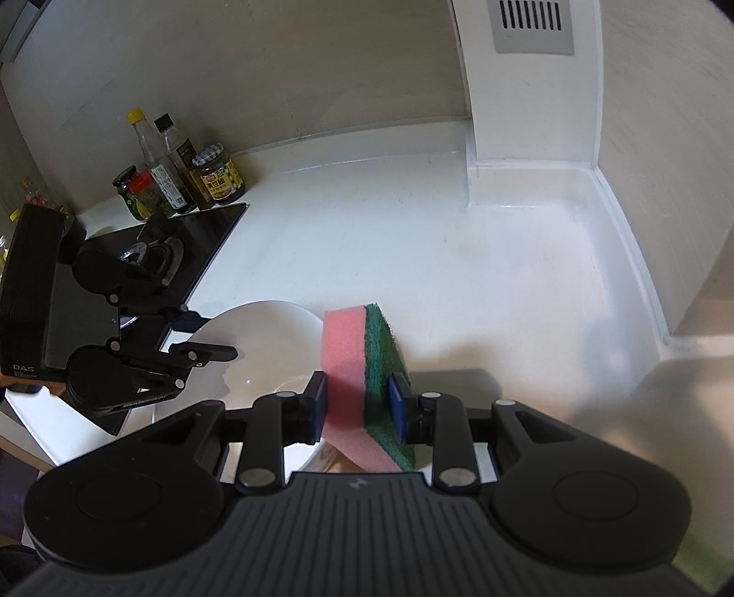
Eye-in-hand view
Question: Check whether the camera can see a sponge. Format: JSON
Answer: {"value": true}

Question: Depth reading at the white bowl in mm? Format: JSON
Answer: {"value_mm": 286}

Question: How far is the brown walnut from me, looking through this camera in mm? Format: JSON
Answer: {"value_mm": null}

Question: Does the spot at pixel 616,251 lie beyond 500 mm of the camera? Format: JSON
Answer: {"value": false}

